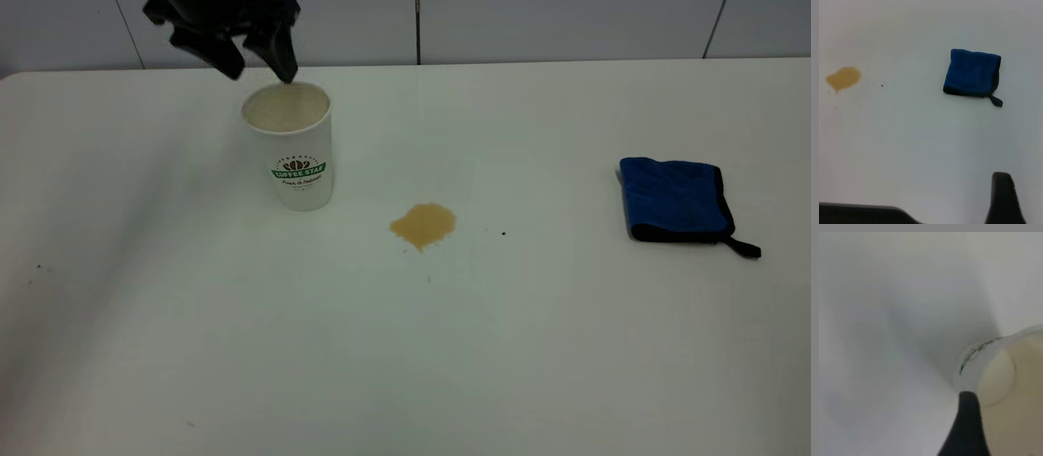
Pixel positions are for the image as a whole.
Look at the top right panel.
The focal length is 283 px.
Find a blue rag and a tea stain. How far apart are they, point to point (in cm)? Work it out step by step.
Blue rag: at (972, 73), depth ≈ 59.0 cm
Tea stain: at (843, 77), depth ≈ 60.4 cm
Offset in the image plane ≈ 27.1 cm
Depth offset = 60.4 − 59.0 = 1.4 cm
Total distance = √(offset in the image plane² + depth offset²) = √(27.1² + 1.4²) = 27.1 cm
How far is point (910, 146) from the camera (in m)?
0.516
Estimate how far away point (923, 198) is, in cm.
46.7
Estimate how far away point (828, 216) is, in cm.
45.1
